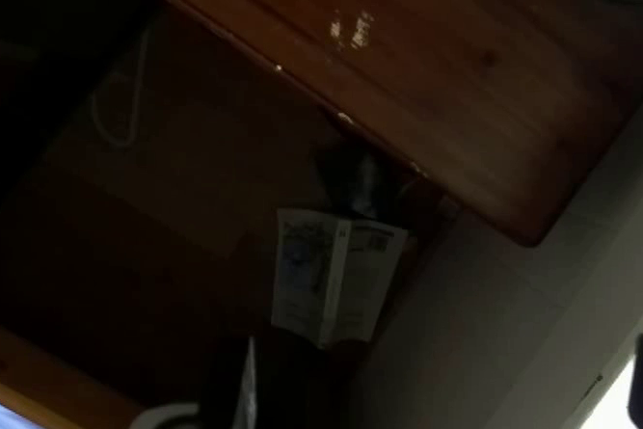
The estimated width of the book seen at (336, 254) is 18.0 centimeters.
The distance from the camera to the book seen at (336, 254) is 109.4 centimeters.
